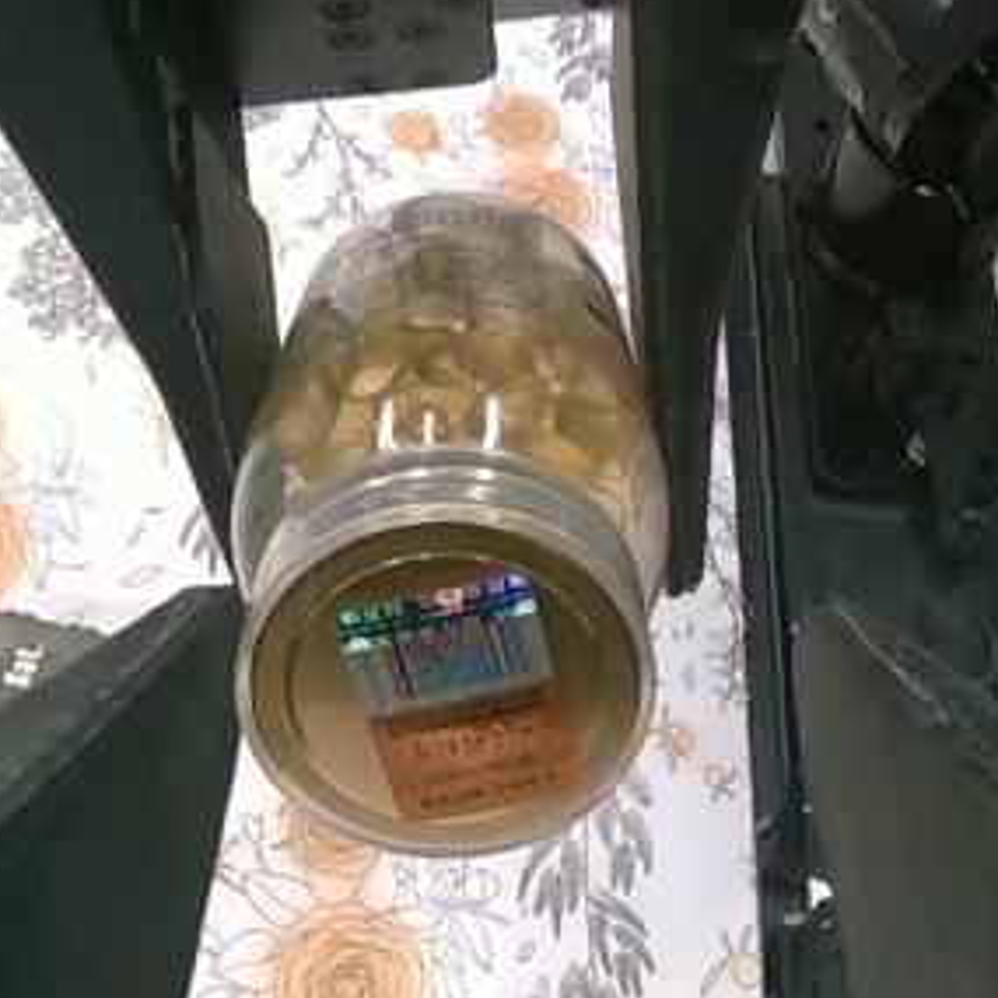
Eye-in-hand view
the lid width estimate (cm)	3.8
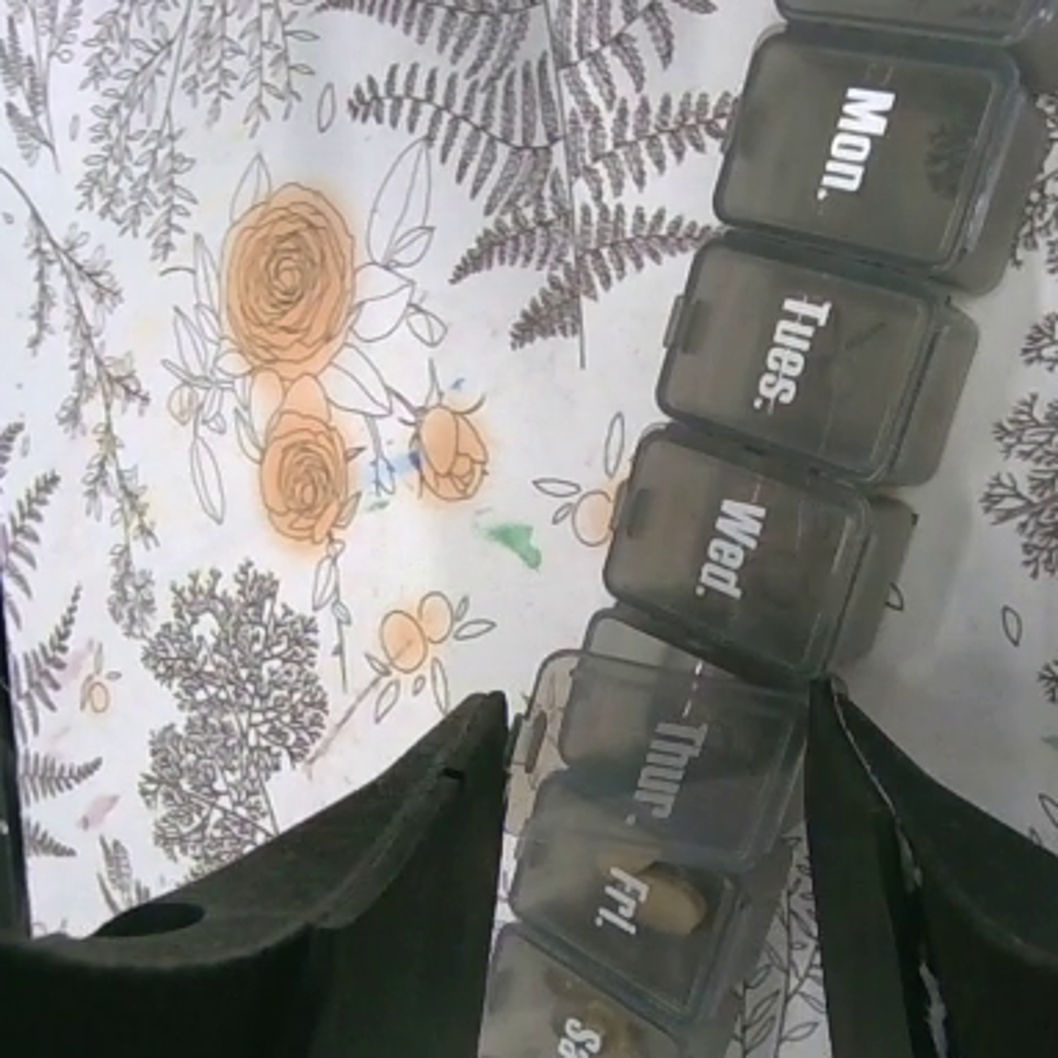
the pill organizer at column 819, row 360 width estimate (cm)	2.7
